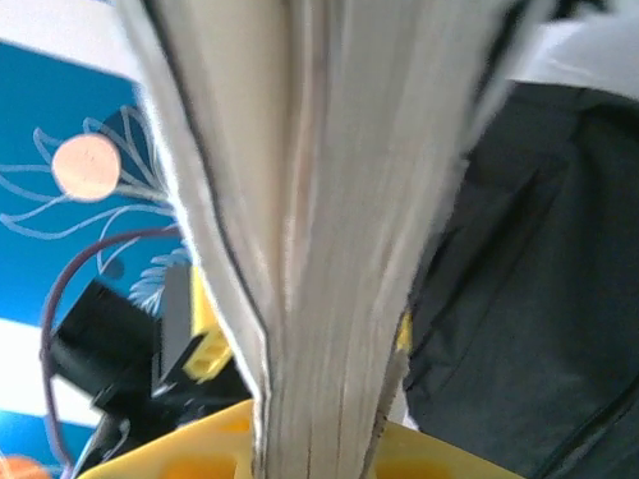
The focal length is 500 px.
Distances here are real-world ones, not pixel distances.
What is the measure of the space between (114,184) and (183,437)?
0.759 m

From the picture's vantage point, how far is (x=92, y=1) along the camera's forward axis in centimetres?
77.2

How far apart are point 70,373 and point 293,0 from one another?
34.8 centimetres

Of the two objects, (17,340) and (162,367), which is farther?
(17,340)

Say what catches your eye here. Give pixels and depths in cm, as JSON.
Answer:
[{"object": "backpack", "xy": [569, 322], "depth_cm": 30.9}]

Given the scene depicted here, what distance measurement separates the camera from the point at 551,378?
293 millimetres

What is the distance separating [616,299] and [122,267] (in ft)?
2.182

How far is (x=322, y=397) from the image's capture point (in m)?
0.056

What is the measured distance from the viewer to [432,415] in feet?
1.395

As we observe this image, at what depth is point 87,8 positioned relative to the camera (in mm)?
770

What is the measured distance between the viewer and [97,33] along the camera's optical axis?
2.529 ft

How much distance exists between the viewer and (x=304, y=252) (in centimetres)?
5.1

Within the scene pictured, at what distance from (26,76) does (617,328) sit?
2.723 ft

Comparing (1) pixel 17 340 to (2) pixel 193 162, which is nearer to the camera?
(2) pixel 193 162

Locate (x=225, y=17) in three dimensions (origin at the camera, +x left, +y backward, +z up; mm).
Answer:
(8, -44, 20)

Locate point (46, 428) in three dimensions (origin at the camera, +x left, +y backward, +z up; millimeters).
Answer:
(409, -724, -284)

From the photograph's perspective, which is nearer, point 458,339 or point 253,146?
point 253,146

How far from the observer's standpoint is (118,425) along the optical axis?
0.349 m
